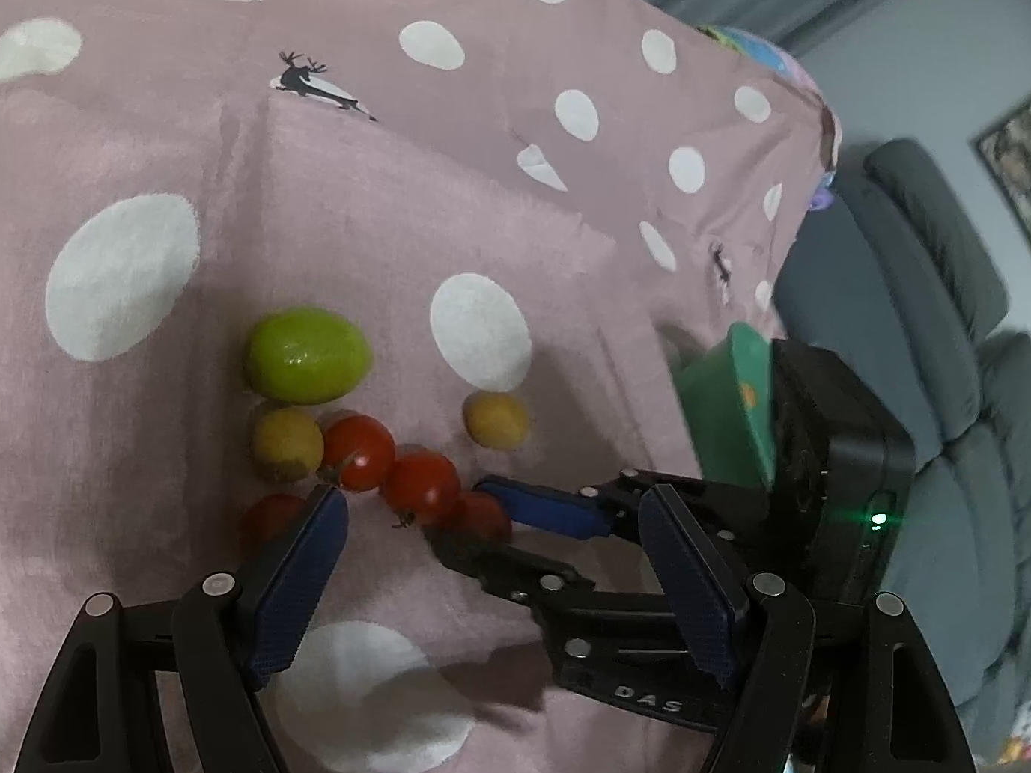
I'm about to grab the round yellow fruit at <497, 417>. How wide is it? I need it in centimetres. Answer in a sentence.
The breadth of the round yellow fruit at <497, 417> is about 3.1 centimetres.

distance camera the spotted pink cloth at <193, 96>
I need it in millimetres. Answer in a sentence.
Along the camera's viewing axis, the spotted pink cloth at <193, 96> is 173 millimetres out.

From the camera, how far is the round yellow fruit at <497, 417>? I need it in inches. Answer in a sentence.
The camera is separated from the round yellow fruit at <497, 417> by 8.1 inches.

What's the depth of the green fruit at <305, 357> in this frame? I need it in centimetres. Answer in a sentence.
The distance between the lens and the green fruit at <305, 357> is 14.4 centimetres.

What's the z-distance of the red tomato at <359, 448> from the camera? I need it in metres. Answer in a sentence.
The red tomato at <359, 448> sits 0.154 metres from the camera.

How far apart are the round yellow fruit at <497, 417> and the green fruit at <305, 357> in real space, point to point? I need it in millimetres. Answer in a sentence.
The round yellow fruit at <497, 417> and the green fruit at <305, 357> are 93 millimetres apart.

